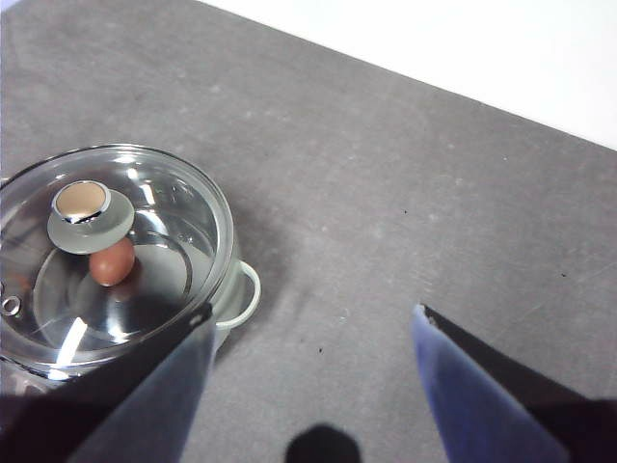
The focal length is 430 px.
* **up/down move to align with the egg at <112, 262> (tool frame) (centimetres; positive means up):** -12.0
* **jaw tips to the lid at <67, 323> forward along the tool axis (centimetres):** 27.0
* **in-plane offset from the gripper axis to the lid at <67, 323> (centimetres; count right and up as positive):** (-25.5, -18.0)
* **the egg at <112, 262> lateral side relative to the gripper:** left
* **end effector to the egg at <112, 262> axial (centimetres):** 28.9
